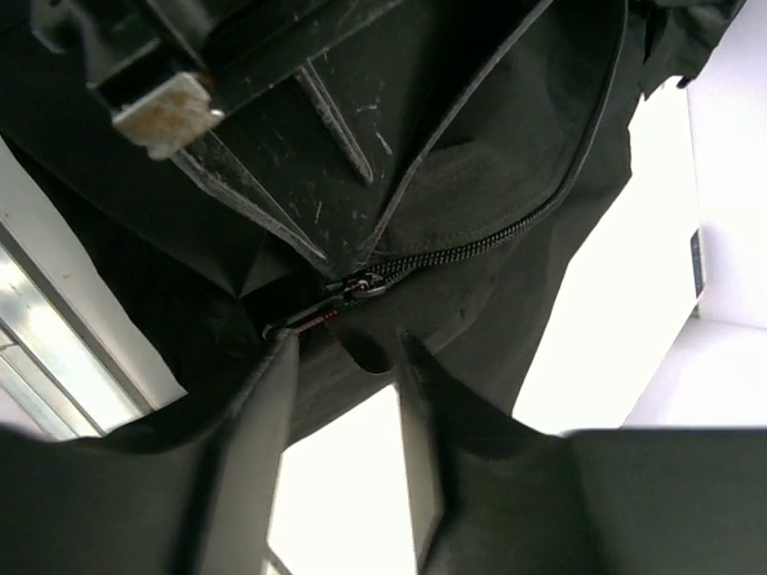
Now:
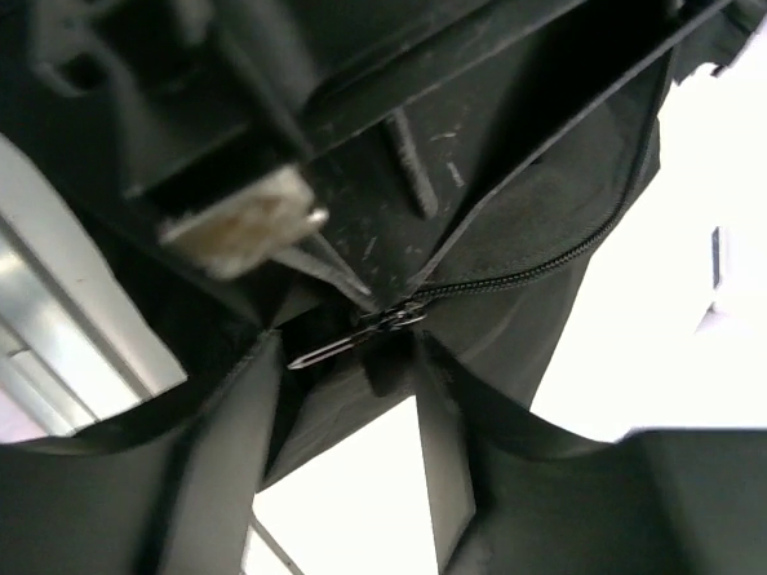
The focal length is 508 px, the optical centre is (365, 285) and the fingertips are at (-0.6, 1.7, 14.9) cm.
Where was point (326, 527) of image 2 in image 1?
[312, 527]
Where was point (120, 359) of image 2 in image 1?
[108, 356]
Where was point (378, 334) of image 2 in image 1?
[346, 306]
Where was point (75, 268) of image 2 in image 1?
[61, 264]
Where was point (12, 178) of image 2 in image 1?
[4, 182]
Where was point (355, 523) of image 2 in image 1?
[342, 523]
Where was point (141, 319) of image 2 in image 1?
[126, 315]
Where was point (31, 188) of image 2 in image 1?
[21, 190]
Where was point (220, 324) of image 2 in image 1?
[200, 318]
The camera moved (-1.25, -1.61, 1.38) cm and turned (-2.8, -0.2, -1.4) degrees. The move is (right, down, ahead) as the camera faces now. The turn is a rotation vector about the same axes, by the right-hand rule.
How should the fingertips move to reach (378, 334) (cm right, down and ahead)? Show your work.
Match in image 1: (346, 306)
Lens distortion: small
With the camera's turn undone = (346, 306) rotated by (2.8, 0.2, 1.4) degrees = (348, 281)
Disparity in y = 281 - 334 = -53 px
Pixels from centre = 281 - 285 = -4 px
Depth = (focal length · move down - pixels from centre · move ahead) / disparity = (508 · (-1.61) - (-4) · 1.38) / (-53) = (-817.88 - (-5.52)) / (-53) = -812.36 / (-53) = 15.3 cm
Right of the camera = (x - centre x) · depth / focal length = (378 - 365) · 15.3 / 508 = 0.4 cm
Down from the camera = (y - centre y) · depth / focal length = (334 - 285) · 15.3 / 508 = 1.5 cm
From the fingertips = (right, down, depth) - fingertips = (0.4, 1.5, 15.3) - (-0.6, 1.7, 14.9) = (1.0, -0.2, 0.4) cm
Would closing now pinch that exact spot? yes
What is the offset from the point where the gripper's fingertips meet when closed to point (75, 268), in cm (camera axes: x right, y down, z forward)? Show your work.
Match in image 1: (61, 264)
Lens distortion: small
With the camera's turn undone = (61, 264) rotated by (2.8, 0.2, 1.4) degrees = (63, 232)
Disparity in y = 232 - 268 = -36 px
Pixels from centre = 232 - 285 = -53 px
Depth = (focal length · move down - pixels from centre · move ahead) / disparity = (508 · (-1.61) - (-53) · 1.38) / (-36) = (-817.88 - (-73.14)) / (-36) = -744.74 / (-36) = 20.7 cm
Right of the camera ≈ -12.0 cm
Down from the camera ≈ -0.7 cm
From the fingertips = (right, down, depth) - fingertips = (-12.0, -0.7, 20.7) - (-0.6, 1.7, 14.9) = (-11.4, -2.4, 5.8) cm
Would closing now pinch that exact spot? no
